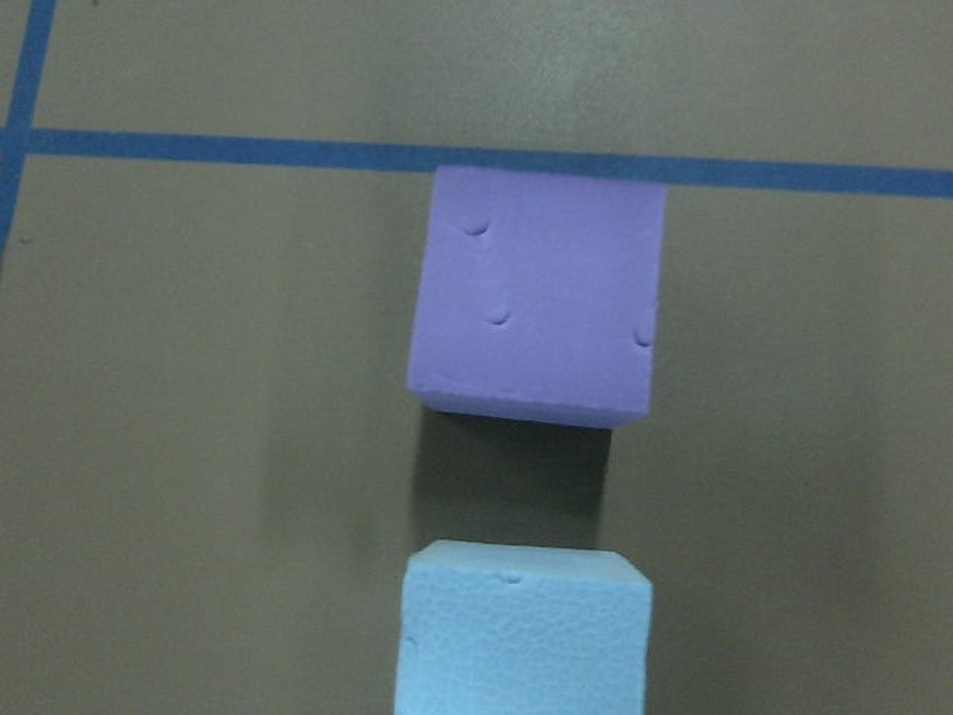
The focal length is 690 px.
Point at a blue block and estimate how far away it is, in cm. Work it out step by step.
Position in the image: (514, 629)
Edges: (402, 626), (647, 642)
Size in the image = sqrt((647 - 402)^2 + (642 - 626)^2) = 246 px
Actual size: about 5.8 cm
Distance = focal length * actual size / size in the image = 690 * 5.8 / 246 = 16.3 cm
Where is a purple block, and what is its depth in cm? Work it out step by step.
Position in the image: (533, 326)
Edges: (420, 286), (656, 308)
Size in the image = sqrt((656 - 420)^2 + (308 - 286)^2) = 237 px
Actual size: about 6.0 cm
Distance = focal length * actual size / size in the image = 690 * 6.0 / 237 = 17.5 cm
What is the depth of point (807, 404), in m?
0.23
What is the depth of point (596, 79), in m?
0.25
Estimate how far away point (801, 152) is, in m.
0.24
